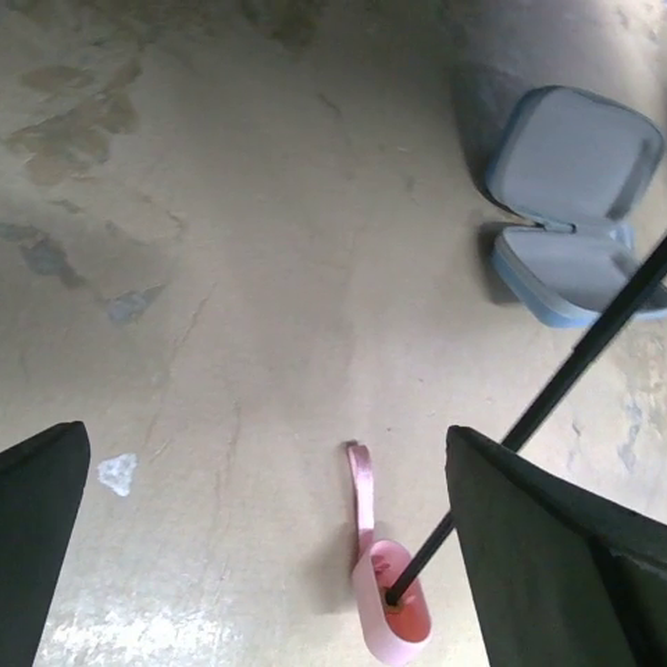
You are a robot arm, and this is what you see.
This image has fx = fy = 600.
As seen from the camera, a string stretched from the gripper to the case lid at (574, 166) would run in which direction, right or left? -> Right.
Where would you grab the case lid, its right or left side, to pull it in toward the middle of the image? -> Left.
